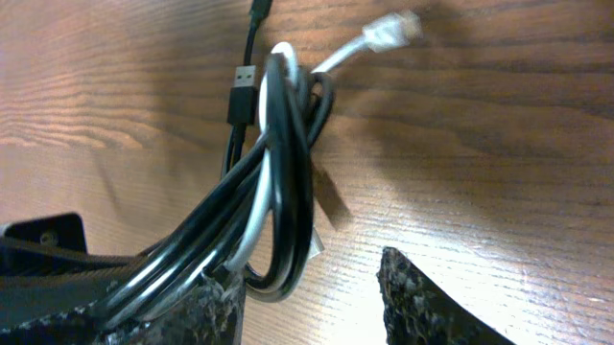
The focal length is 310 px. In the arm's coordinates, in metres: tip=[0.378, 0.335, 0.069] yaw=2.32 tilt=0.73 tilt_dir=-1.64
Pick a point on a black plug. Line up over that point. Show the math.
Black plug: pixel (243, 91)
Going straight down, the gripper lands at: (380, 250)
Gap right in the picture ≈ -0.079 m
Gap up in the picture ≈ 0.091 m
Picture right, in the arm's axes = (cos(yaw), sin(yaw)) = (cos(2.32), sin(2.32)) = (-0.681, 0.732)
Picture up, in the arm's axes = (-sin(yaw), cos(yaw)) = (-0.732, -0.681)
Move = gap right × picture right + gap up × picture up = -0.079 × (-0.681, 0.732) + 0.091 × (-0.732, -0.681) = (-0.013, -0.120) m
New position = tip + move = (0.378, 0.335) + (-0.013, -0.120) = (0.365, 0.215) m
Length of the move = √((-0.013)² + (-0.120)²) = 0.121 m
Lined up to begin with (within 0.02 m)? 0.121 ≥ 0.02, so no
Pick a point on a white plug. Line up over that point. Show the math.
White plug: pixel (389, 34)
Going straight down, the gripper lands at: (380, 250)
Gap right in the picture ≈ 0.010 m
Gap up in the picture ≈ 0.109 m
Picture right, in the arm's axes = (cos(yaw), sin(yaw)) = (cos(2.32), sin(2.32)) = (-0.681, 0.732)
Picture up, in the arm's axes = (-sin(yaw), cos(yaw)) = (-0.732, -0.681)
Move = gap right × picture right + gap up × picture up = 0.010 × (-0.681, 0.732) + 0.109 × (-0.732, -0.681) = (-0.087, -0.067) m
New position = tip + move = (0.378, 0.335) + (-0.087, -0.067) = (0.291, 0.268) m
Length of the move = √((-0.087)² + (-0.067)²) = 0.110 m
Lined up to begin with (within 0.02 m)? 0.110 ≥ 0.02, so no
